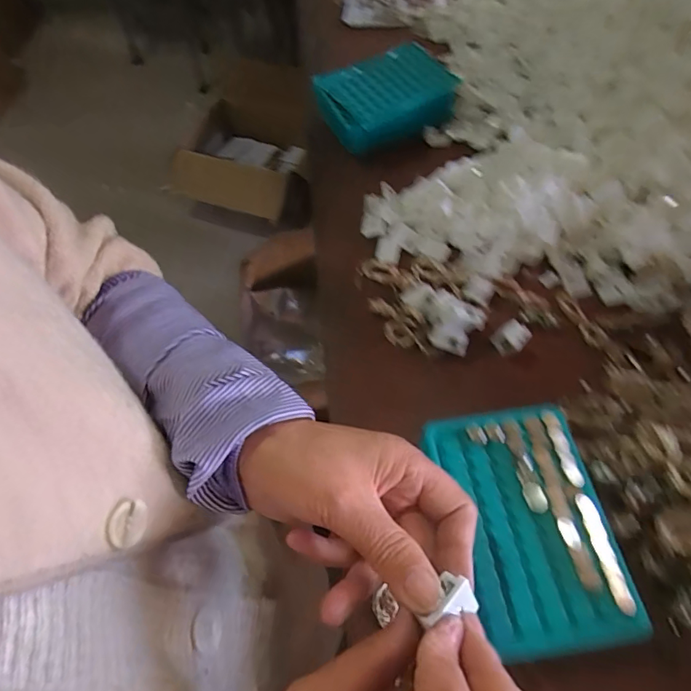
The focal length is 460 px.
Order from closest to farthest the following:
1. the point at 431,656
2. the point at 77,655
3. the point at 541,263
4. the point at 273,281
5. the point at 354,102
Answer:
the point at 431,656, the point at 77,655, the point at 541,263, the point at 354,102, the point at 273,281

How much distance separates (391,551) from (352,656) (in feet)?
0.15

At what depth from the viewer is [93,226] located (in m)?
0.35

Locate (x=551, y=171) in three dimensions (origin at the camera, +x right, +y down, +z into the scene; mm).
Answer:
(197, -167, 436)

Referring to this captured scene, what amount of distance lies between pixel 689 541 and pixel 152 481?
303 mm

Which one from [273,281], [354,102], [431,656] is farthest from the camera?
[273,281]

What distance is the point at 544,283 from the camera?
0.42 metres

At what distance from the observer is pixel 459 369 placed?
37.8 cm

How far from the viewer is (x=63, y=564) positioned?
203 mm

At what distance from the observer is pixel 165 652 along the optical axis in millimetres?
239

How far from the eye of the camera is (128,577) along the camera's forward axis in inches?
9.49

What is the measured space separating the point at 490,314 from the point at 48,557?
0.34 meters

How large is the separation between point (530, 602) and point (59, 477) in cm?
25.4

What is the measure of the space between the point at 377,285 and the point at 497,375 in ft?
0.43

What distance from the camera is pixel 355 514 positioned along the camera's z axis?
0.22 metres

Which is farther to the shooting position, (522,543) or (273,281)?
(273,281)

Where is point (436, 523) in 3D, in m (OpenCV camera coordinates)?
(0.049, 0.095, 0.252)

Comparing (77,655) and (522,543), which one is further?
(522,543)

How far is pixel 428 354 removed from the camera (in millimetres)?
378

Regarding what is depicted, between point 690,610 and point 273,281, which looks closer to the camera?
point 690,610

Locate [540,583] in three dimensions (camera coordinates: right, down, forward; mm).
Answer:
(113, 137, 271)

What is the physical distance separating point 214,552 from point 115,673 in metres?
0.10

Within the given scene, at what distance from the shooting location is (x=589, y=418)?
33.4 cm
